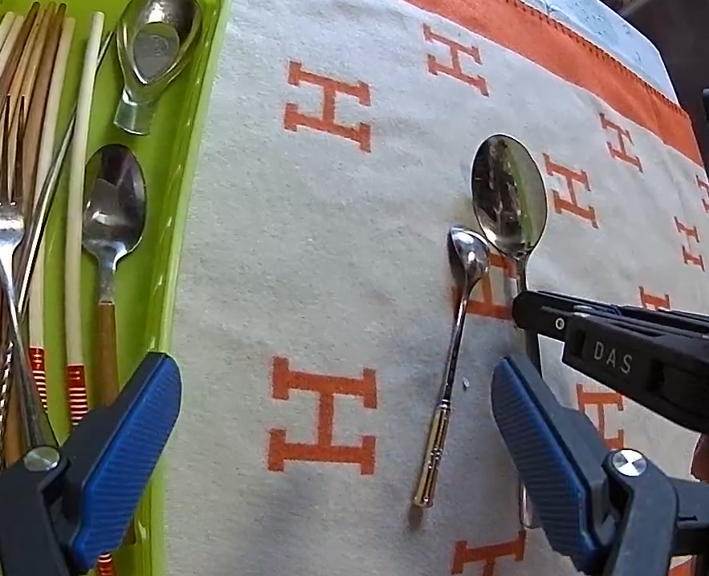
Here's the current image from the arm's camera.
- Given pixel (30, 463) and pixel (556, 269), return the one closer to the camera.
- Pixel (30, 463).
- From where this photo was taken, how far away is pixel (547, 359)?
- 25.6 centimetres.
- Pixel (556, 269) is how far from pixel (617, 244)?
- 8.0 centimetres.
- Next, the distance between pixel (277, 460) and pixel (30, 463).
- 11.9 centimetres.
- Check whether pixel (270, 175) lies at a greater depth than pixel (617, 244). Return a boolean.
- False
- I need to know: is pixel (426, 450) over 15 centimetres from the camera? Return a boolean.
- True
